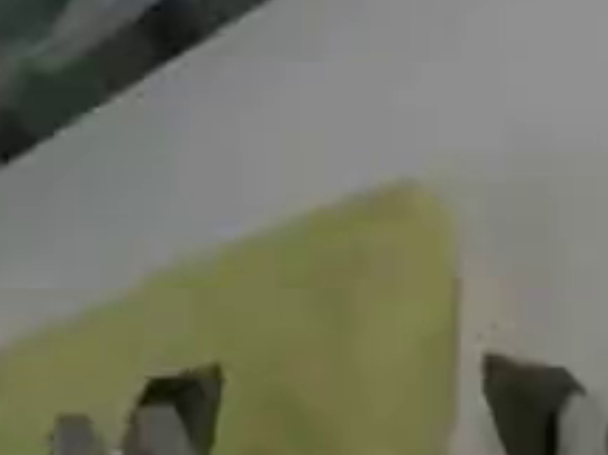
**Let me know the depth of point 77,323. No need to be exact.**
43 centimeters.

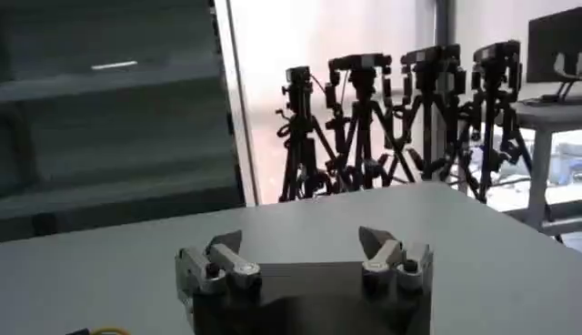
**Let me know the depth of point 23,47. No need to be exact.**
122 centimeters.

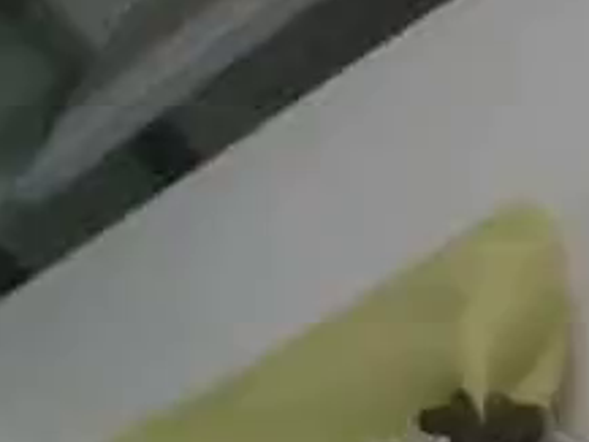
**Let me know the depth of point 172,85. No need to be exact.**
114 centimeters.

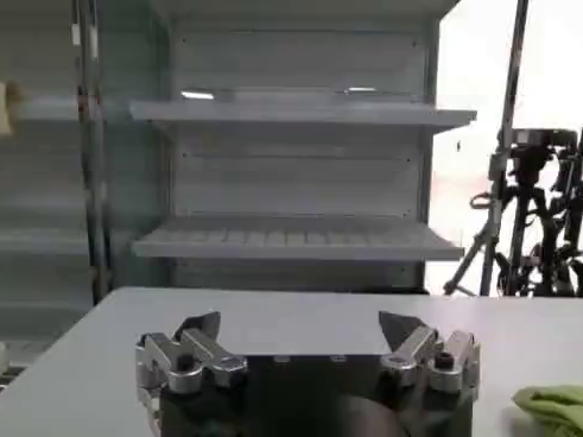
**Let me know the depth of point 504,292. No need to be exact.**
123 centimeters.

